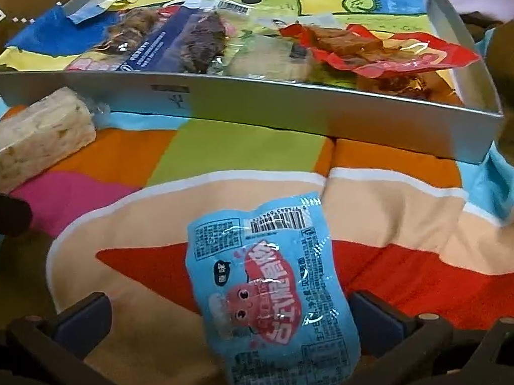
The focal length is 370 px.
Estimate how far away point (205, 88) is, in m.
0.20
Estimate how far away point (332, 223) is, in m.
0.16
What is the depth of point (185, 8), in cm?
29.9
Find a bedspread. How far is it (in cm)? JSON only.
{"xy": [250, 154], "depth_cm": 19.4}
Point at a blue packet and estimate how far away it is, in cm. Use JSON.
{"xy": [278, 304], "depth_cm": 14.2}
